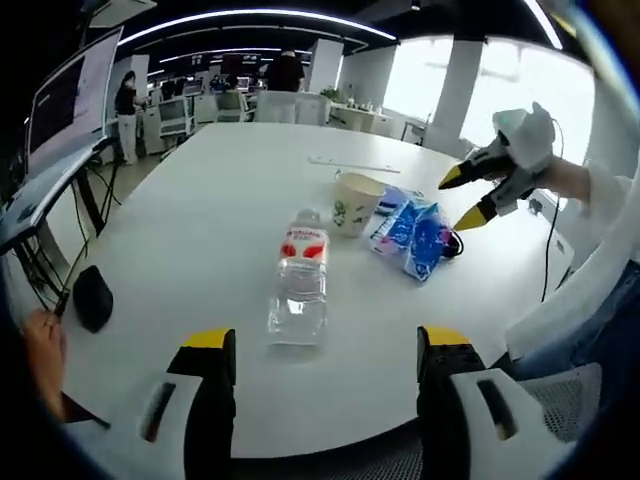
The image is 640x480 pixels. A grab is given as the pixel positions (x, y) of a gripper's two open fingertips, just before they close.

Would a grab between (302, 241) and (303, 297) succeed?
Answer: No

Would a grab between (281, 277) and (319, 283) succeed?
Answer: No

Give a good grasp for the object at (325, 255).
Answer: [[267, 275], [333, 284]]

